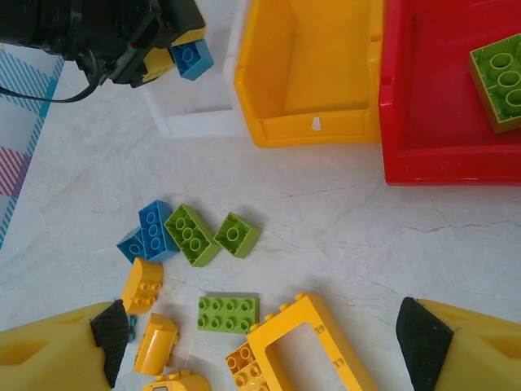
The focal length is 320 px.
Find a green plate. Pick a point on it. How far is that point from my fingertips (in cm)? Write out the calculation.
Where the fingertips would meet: pixel (261, 317), depth: about 9.3 cm
Green plate: pixel (228, 313), depth: about 29.7 cm
Ahead = object depth - fingertip depth = 29.7 - 9.3 = 20.4 cm
Right of the fingertips: about -2.8 cm
Down from the fingertips: about 7.3 cm
Total distance = sqrt(ahead^2 + right^2 + down^2) = sqrt(20.4^2 + (-2.8)^2 + 7.3^2) = 21.8 cm
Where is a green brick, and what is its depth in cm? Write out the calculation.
Position in the image: (498, 77)
Edge pixels: (494, 42), (494, 131)
Apparent size = 131 - 42 = 89 px
Actual size: about 6.6 cm
Depth = focal length * actual size / apparent size = 320 * 6.6 / 89 = 23.7 cm
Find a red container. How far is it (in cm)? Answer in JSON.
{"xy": [439, 160], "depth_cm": 21.1}
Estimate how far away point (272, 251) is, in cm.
30.3
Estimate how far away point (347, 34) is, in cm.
32.3
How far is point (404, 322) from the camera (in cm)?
8.9
